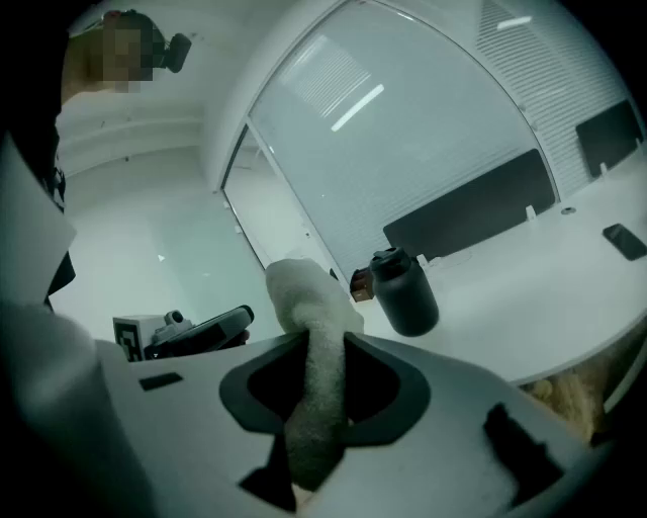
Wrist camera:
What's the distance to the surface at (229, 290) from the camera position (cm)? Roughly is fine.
About 134cm from the camera.
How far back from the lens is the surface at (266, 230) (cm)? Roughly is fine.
It's roughly 188cm from the lens.
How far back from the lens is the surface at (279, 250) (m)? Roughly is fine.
1.98m, roughly.
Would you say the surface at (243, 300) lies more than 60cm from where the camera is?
yep
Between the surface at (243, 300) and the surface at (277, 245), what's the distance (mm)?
Roughly 859mm.
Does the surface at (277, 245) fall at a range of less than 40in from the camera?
nope
